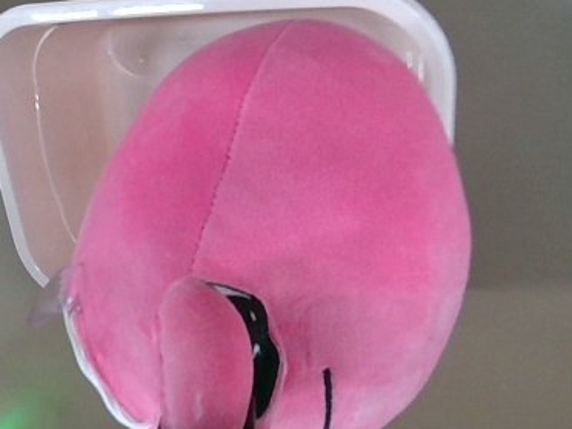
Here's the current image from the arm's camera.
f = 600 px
Q1. Do you have the toy in sight? (Y/N)
A1. Y

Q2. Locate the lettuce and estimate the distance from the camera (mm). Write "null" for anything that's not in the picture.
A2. null

